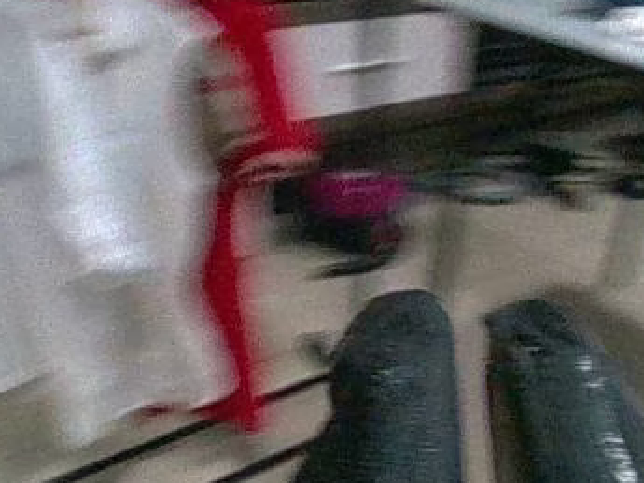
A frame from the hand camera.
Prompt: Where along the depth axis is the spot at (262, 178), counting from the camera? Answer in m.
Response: 0.932 m

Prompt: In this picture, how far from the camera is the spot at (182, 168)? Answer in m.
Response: 0.901 m

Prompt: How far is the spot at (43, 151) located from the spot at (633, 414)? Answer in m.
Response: 0.819 m

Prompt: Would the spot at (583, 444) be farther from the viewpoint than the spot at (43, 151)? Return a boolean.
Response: False

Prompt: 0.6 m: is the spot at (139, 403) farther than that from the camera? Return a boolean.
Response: True

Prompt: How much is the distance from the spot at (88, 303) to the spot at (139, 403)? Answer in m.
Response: 0.226 m

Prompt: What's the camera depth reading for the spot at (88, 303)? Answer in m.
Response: 0.909 m

